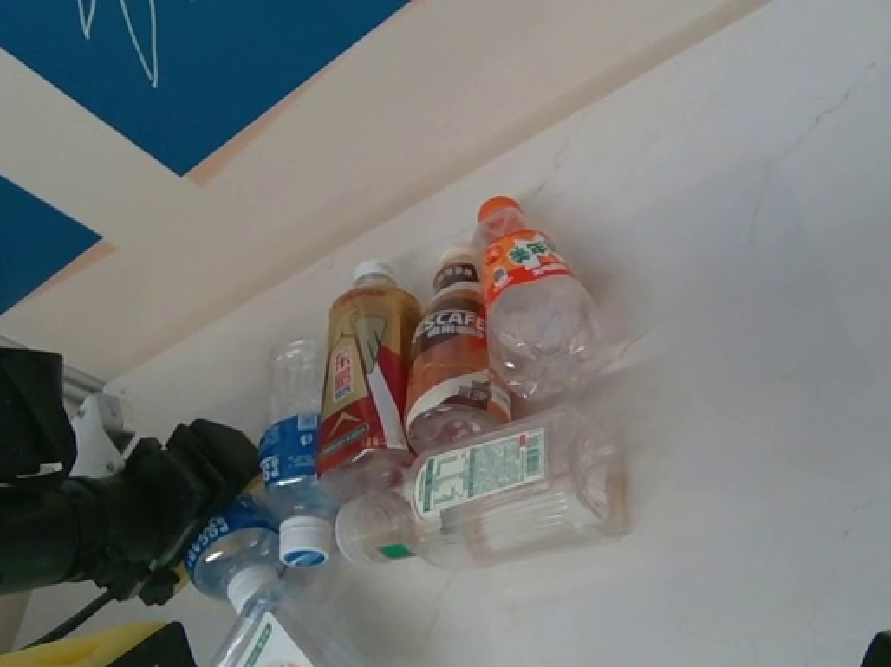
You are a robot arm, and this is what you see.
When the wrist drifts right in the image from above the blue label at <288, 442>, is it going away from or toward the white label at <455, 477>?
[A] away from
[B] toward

B

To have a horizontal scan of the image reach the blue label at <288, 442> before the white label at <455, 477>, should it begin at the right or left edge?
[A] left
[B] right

A

